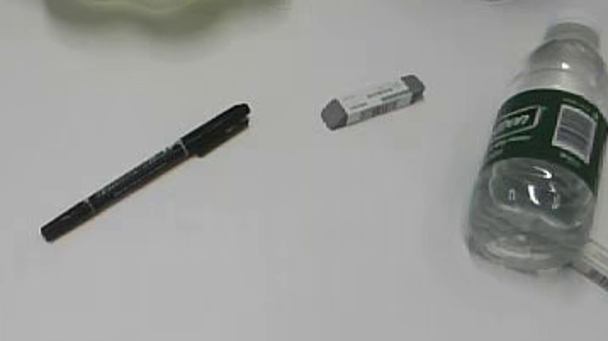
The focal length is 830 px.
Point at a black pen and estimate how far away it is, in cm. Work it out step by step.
Position in the image: (196, 145)
Opposite edges: (43, 236), (248, 113)
Apparent span = √((248 − 43)² + (236 − 113)²) = 239 px
True span ≈ 13.9 cm
Distance = focal length × true span / apparent span = 830 × 13.9 / 239 = 48.3 cm
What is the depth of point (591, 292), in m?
0.433
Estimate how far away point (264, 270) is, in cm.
43.4
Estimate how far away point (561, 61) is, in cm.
46.0
